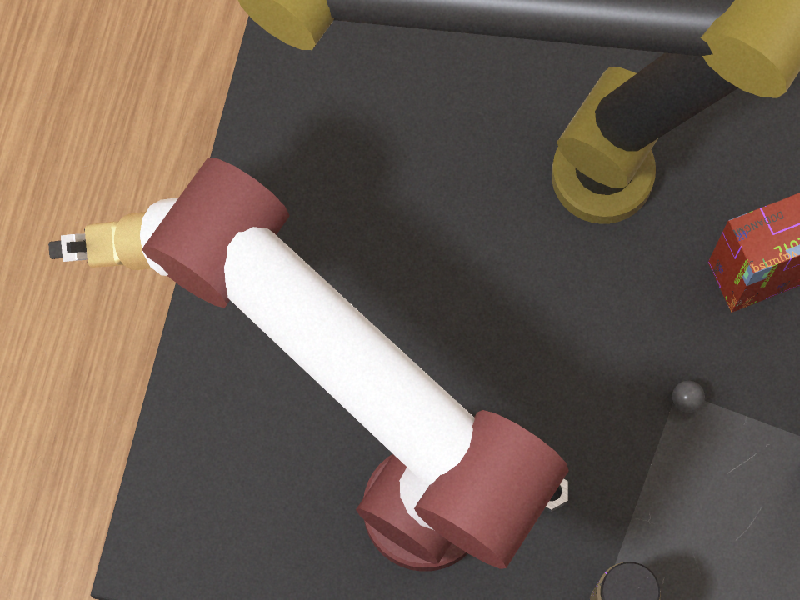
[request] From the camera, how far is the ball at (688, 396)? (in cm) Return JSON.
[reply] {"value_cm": 236}
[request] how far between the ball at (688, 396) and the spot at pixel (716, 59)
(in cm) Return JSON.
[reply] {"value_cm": 57}
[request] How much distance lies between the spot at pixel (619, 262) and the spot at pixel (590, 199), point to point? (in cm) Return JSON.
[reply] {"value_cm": 8}
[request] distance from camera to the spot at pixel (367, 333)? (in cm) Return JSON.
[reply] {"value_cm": 206}
